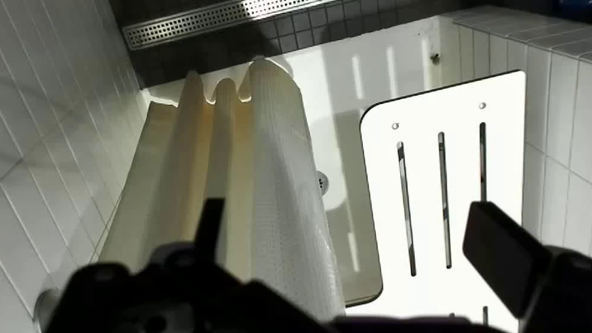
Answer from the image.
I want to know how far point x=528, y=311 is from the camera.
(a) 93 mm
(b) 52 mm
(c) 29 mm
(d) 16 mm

a

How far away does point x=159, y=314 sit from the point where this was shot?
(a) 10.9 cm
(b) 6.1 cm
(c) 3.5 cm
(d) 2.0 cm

a

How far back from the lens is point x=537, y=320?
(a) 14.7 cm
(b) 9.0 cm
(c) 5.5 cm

b

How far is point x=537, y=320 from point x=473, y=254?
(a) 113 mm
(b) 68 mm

b

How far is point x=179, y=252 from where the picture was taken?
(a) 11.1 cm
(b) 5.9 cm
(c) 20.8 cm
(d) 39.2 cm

a

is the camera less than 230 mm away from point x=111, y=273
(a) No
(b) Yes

b

